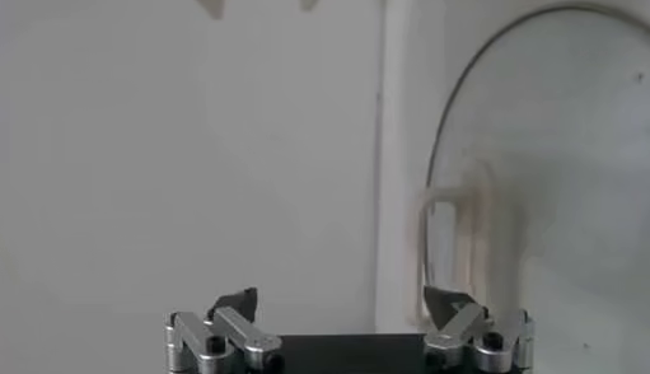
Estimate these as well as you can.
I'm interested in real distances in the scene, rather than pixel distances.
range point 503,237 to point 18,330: 64.6 cm
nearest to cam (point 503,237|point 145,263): Point 503,237
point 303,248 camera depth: 60.4 cm
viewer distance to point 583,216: 20.2 cm
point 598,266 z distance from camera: 19.2 cm
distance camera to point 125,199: 56.2 cm
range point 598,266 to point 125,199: 54.4 cm
